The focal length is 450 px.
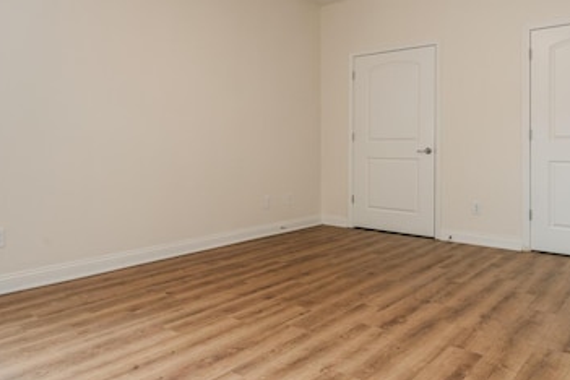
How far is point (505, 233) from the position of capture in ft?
16.7

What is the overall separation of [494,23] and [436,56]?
0.61 m

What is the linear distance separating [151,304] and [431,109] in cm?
385

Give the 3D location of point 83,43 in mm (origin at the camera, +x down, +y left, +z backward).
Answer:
(-1145, 1570, -3238)

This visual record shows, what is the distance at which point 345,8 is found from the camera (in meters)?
5.79

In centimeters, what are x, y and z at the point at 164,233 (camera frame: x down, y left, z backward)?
(39, 111, -405)

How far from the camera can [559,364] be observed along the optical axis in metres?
2.48

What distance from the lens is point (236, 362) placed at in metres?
2.22

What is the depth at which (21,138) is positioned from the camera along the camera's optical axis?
2921 millimetres

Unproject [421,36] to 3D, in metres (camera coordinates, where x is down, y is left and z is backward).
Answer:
(-1.75, -1.48, -5.33)

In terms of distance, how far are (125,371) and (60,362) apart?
1.08ft

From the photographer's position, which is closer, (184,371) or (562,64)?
(184,371)

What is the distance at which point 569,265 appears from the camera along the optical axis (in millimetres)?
4482

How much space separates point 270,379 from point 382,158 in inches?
158

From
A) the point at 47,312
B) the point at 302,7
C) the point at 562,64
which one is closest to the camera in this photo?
the point at 47,312

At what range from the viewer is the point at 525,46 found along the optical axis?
481cm

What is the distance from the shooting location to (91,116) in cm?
335

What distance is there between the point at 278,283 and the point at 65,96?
2137mm

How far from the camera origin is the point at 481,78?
5.08 m

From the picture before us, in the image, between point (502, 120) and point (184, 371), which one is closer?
point (184, 371)

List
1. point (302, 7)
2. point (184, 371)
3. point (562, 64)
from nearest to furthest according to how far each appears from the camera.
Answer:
point (184, 371), point (562, 64), point (302, 7)

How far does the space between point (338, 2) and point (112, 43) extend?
11.0 ft

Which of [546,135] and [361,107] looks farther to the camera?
[361,107]
